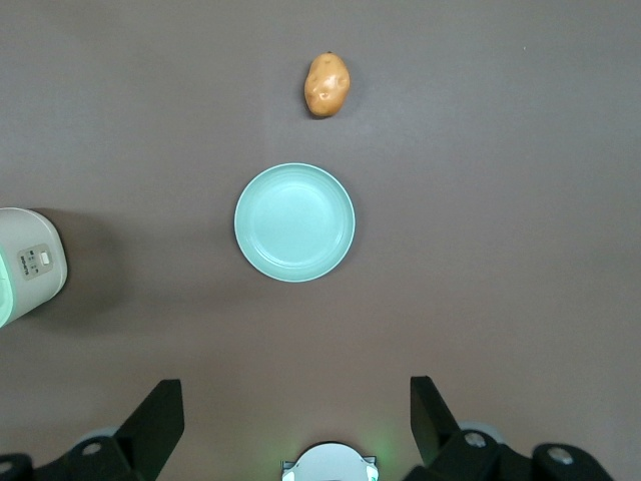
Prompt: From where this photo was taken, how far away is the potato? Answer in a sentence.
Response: I'd say 566 mm.

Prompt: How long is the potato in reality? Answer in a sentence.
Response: It measures roughly 91 mm.

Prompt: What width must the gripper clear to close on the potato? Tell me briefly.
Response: Just about 64 mm.

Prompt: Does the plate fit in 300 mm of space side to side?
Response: yep

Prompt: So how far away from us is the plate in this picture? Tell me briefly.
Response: Around 652 mm.

